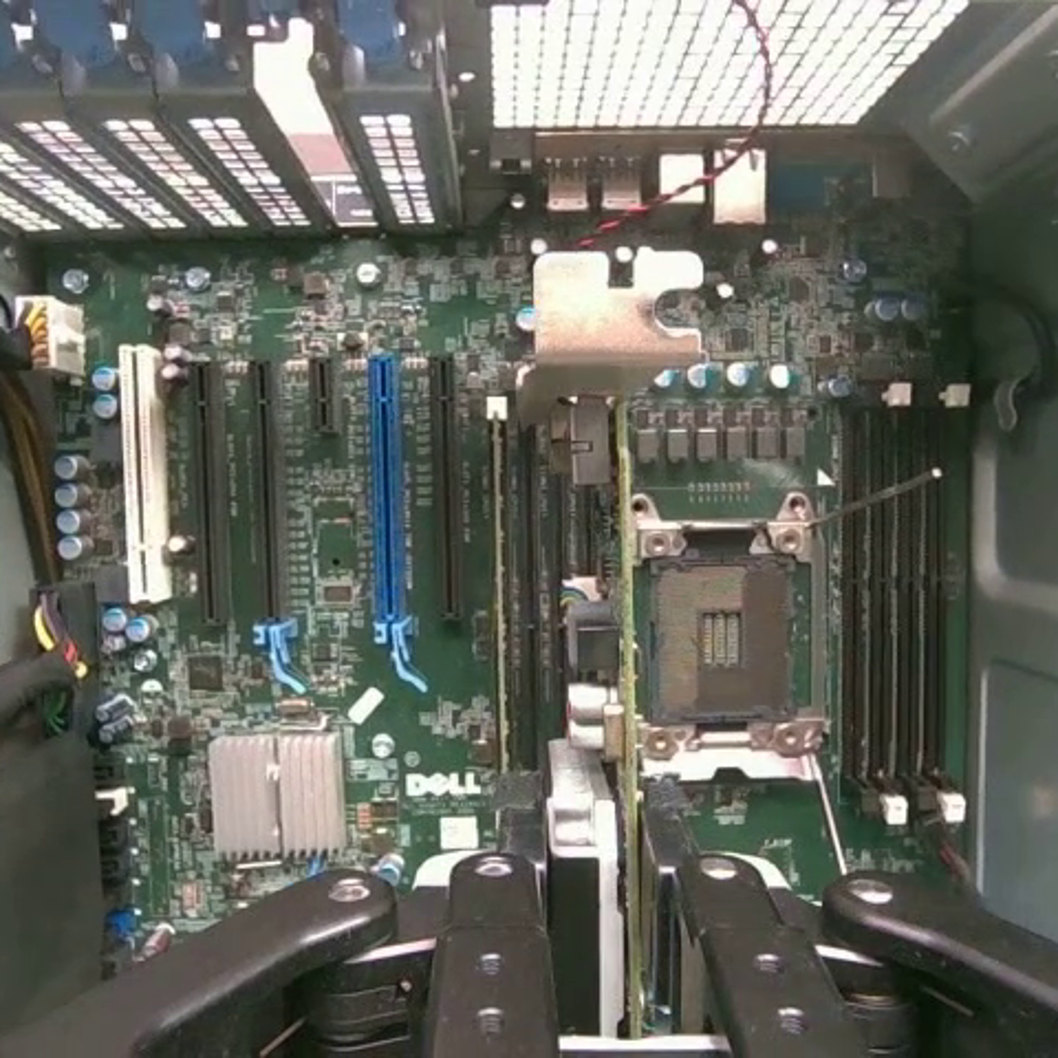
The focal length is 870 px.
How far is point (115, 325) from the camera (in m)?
0.297
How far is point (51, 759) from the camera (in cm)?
26.2
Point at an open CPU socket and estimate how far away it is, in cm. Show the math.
Pixel: (717, 638)
Edge pixels: (725, 518), (732, 770)
Apparent size = sqrt((732 - 725)^2 + (770 - 518)^2) = 252 px
True size ≈ 8.8 cm
Depth = focal length * true size / apparent size = 870 * 8.8 / 252 = 30.4 cm
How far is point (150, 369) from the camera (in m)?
0.288
